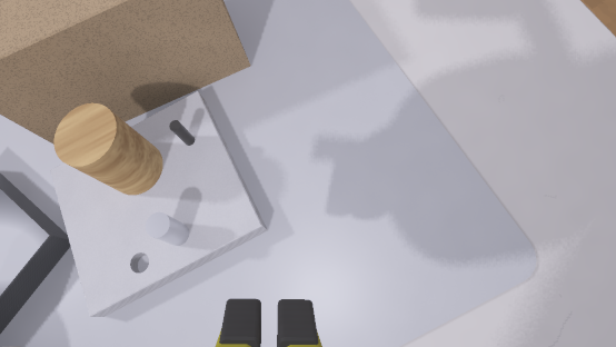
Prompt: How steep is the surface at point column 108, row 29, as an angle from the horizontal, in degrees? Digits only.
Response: 90

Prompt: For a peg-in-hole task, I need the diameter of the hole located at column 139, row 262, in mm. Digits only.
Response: 9

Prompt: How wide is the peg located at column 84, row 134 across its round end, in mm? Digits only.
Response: 28

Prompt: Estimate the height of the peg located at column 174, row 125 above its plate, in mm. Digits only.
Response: 18

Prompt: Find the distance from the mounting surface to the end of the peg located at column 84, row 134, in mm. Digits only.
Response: 43

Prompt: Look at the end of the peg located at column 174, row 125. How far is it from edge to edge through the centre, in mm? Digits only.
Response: 5

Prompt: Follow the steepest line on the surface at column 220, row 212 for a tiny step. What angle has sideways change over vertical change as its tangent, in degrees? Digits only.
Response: 90

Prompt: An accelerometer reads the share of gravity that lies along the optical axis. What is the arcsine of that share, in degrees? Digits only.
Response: 70

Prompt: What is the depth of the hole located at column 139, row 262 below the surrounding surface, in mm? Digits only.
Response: 7

